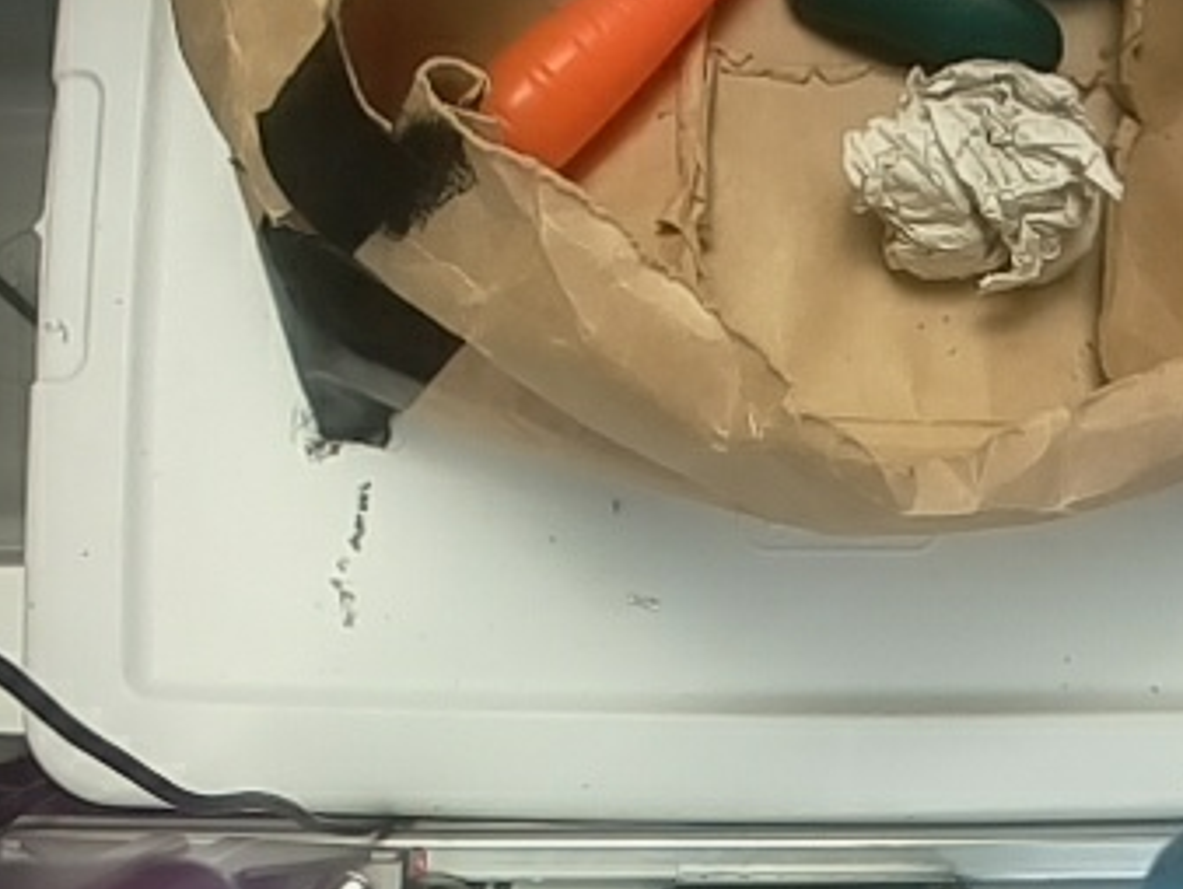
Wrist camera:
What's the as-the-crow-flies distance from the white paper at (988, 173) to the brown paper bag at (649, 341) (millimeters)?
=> About 131 millimeters
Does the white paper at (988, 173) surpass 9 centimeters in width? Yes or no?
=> No
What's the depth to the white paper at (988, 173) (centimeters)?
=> About 25.5 centimeters
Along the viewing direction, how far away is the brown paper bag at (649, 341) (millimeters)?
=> About 162 millimeters
